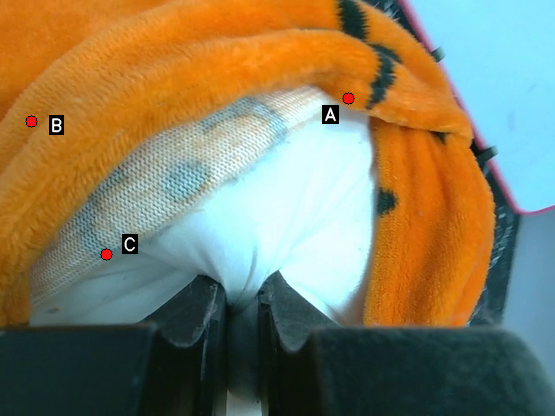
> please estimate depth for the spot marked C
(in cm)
about 11.0 cm
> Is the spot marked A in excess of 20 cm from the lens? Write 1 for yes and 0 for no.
0
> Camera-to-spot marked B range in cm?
about 10.8 cm
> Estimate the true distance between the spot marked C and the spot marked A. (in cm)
about 10.1 cm
